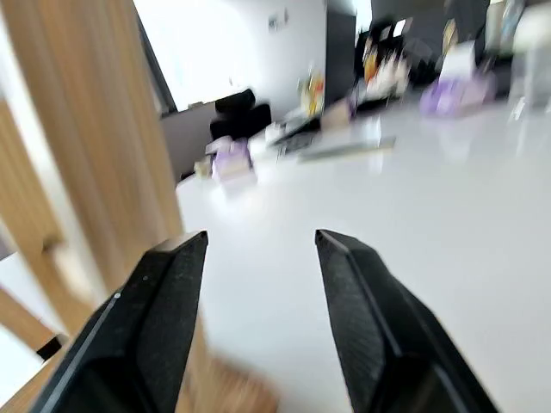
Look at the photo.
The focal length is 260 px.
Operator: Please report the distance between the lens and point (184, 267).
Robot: Approximately 77mm.
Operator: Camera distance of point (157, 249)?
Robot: Approximately 74mm.
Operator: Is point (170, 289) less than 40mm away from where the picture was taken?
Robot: Nope.
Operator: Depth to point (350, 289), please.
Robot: Approximately 67mm.
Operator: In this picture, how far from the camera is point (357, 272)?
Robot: Approximately 65mm.
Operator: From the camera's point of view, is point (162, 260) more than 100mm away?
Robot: Nope.
